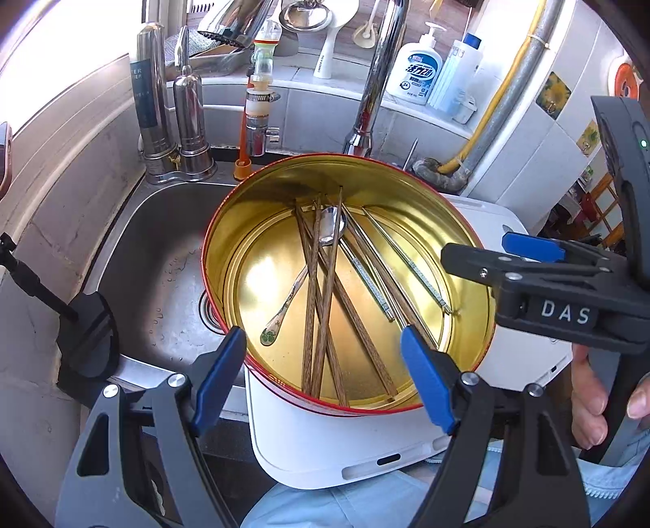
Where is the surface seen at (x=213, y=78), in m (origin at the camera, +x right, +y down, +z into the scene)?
(-0.204, -0.353, 0.334)

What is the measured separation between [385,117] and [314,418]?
48.6 centimetres

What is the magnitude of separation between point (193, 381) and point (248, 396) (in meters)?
0.143

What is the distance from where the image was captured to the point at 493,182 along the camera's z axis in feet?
1.414

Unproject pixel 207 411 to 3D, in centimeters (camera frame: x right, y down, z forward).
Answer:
(-3.9, 5.0, 6.8)

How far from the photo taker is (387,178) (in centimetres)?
29.2

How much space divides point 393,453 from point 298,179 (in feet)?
1.034

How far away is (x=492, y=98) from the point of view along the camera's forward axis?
31.3cm

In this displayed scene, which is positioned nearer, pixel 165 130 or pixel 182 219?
pixel 165 130

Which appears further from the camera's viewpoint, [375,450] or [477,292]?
[477,292]

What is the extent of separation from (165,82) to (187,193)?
0.209 meters

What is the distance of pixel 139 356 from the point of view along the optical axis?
0.318 m

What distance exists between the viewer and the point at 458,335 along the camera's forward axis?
243 millimetres

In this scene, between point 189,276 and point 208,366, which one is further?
point 189,276

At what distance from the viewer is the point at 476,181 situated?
440 millimetres

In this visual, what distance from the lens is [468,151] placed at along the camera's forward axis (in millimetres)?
413

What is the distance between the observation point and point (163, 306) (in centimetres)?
40.6
